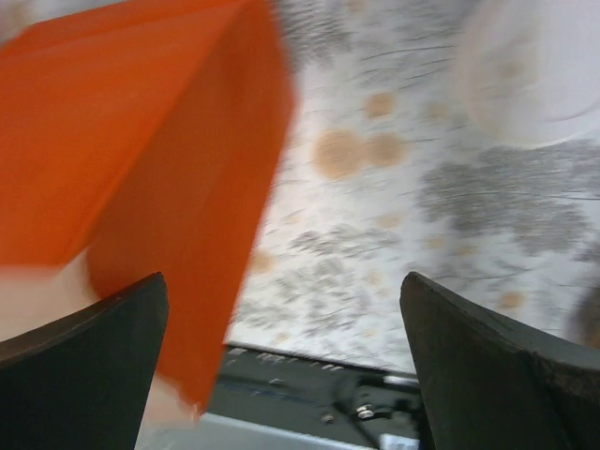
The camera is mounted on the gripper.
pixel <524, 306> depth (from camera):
38.7 centimeters
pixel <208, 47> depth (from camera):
18.8 centimeters
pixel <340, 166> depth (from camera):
37.2 centimeters
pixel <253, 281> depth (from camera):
44.3 centimeters
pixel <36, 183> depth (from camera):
14.0 centimeters
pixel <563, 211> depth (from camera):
34.7 centimeters
